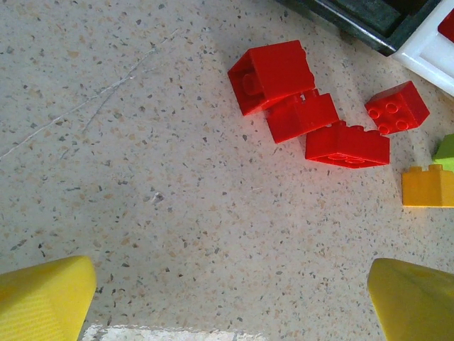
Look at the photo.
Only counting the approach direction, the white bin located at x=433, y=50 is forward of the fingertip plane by 0.163 m.
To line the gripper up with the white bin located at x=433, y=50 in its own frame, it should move 0.153 m right and 0.060 m up.
